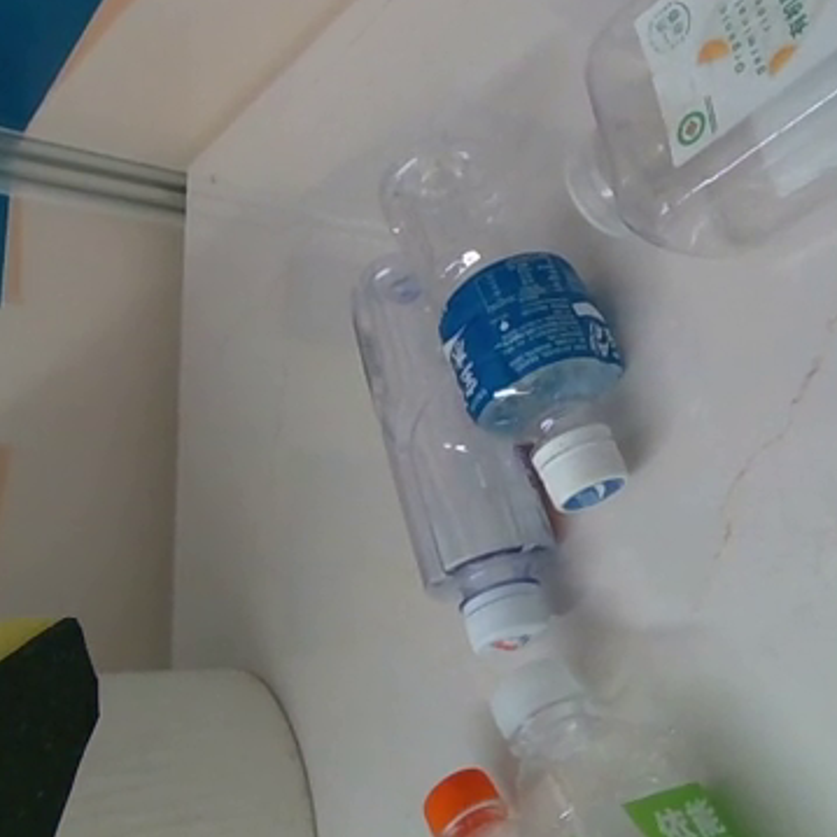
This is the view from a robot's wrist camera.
whats the distance to the orange cap from the gripper fingers
No need to be exact.
=> 0.30 meters
I need the approach-axis distance from the fingertips to the blue-labelled bottle. No need to be exact.
=> 0.22 meters
